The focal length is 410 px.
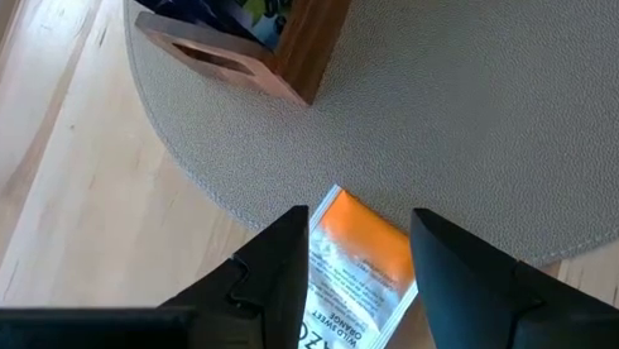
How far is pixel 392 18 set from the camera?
0.224m

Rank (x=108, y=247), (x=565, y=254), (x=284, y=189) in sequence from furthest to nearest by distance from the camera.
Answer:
1. (x=108, y=247)
2. (x=284, y=189)
3. (x=565, y=254)

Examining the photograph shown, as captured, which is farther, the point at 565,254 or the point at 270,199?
the point at 270,199

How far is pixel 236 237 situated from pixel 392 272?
0.088m

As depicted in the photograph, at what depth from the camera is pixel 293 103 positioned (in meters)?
0.234

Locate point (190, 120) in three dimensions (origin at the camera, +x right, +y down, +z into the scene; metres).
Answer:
(-0.072, -0.033, 0.251)

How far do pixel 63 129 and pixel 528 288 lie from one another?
29.5cm

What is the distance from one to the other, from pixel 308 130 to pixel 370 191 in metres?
0.049

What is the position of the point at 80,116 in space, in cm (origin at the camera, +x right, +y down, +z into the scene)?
(-15.1, -3.8, 27.5)

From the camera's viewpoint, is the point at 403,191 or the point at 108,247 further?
the point at 108,247

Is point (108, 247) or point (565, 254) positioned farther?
point (108, 247)

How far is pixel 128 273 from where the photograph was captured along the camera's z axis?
24.9cm

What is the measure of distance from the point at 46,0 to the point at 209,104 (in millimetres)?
162

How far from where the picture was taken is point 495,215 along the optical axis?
19.6cm

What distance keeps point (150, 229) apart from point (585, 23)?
26.3 cm

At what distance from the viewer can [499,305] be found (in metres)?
0.063

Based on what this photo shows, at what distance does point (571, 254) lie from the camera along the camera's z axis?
0.185m

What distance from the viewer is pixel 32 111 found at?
287mm

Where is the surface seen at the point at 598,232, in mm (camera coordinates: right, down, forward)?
(134, 27, 183)

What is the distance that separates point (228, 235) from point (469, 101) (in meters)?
0.150

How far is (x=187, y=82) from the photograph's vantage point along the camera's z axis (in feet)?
0.838

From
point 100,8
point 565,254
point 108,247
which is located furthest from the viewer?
point 100,8

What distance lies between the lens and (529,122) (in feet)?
0.647
